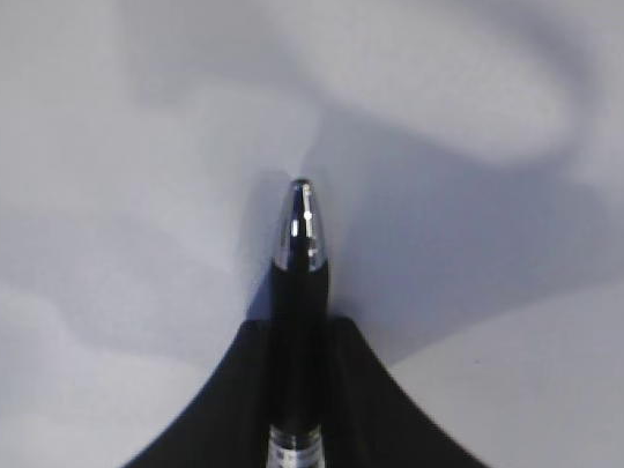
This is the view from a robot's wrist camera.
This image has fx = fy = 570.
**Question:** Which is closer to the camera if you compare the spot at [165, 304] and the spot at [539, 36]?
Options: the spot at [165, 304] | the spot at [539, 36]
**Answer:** the spot at [539, 36]

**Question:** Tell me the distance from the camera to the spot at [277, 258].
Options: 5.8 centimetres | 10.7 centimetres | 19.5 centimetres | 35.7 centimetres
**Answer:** 10.7 centimetres

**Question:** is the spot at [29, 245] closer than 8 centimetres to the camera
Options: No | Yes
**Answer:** No

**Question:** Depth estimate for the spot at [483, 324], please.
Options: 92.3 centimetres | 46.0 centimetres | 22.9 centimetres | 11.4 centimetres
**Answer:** 11.4 centimetres

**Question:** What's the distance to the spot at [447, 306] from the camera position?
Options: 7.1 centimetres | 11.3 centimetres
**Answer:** 11.3 centimetres

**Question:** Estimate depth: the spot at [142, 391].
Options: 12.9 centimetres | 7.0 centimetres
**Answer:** 12.9 centimetres

